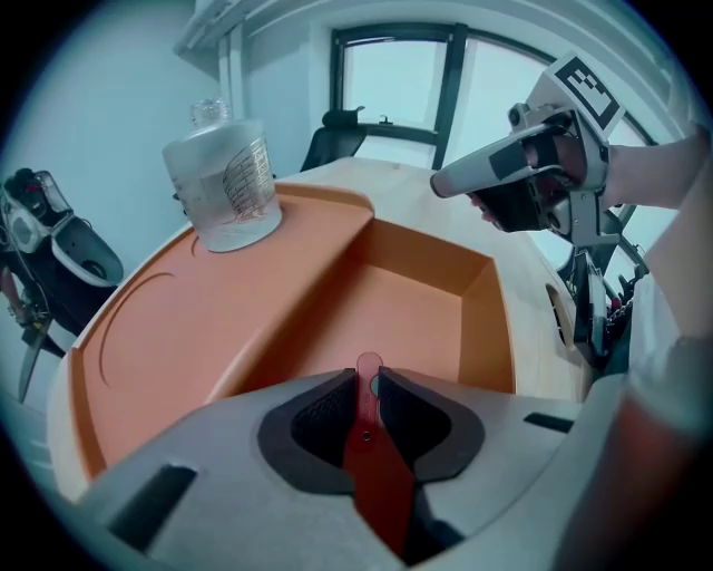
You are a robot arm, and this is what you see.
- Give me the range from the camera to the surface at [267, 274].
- Somewhere near 8.3 cm.
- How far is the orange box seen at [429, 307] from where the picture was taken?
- Maybe 15.5 cm.
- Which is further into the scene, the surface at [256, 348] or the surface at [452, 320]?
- The surface at [452, 320] is further away.
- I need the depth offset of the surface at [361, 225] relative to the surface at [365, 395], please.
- The surface at [361, 225] sits 2.6 cm further back.
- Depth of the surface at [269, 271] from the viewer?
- Roughly 8.4 cm.
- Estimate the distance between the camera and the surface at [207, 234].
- Its depth is about 8.5 cm.
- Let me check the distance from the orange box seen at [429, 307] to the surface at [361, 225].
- Just about 9.8 cm.
